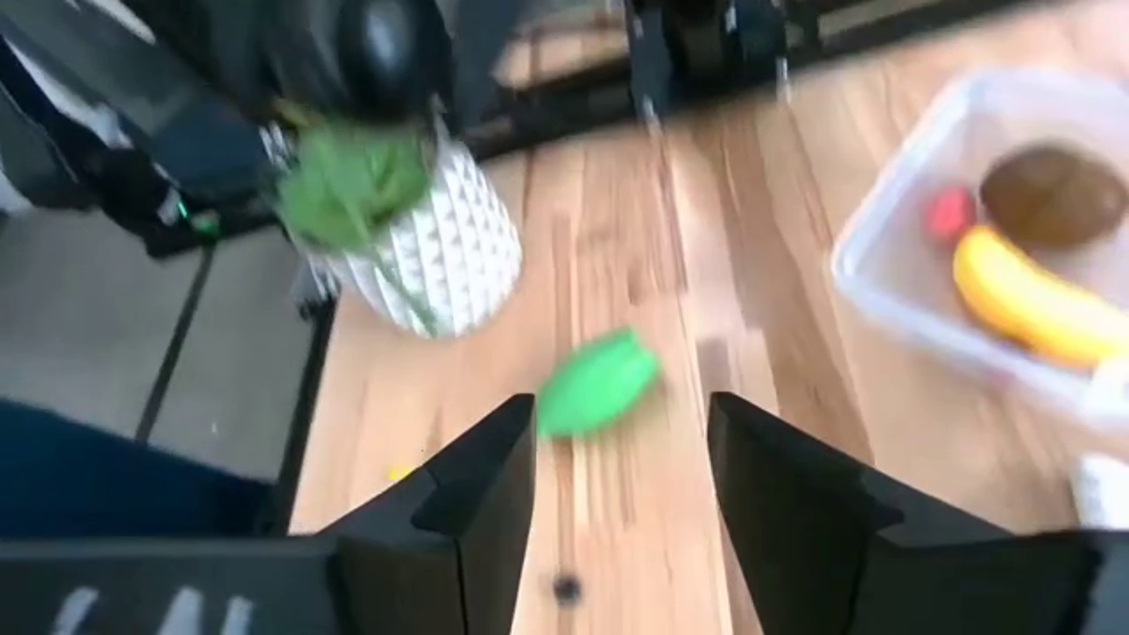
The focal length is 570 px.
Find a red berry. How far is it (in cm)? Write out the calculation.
Location: (948, 214)
Edges: (930, 235), (967, 194)
Apparent size = √((967 - 930)² + (235 - 194)²) = 55 px
Actual size ≈ 3.1 cm
Depth = focal length · actual size / apparent size = 570 · 3.1 / 55 = 32.1 cm
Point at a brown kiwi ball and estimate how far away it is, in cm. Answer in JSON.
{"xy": [1055, 191], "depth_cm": 29.9}
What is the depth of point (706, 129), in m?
0.465
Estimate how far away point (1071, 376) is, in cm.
28.4
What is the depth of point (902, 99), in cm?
41.3
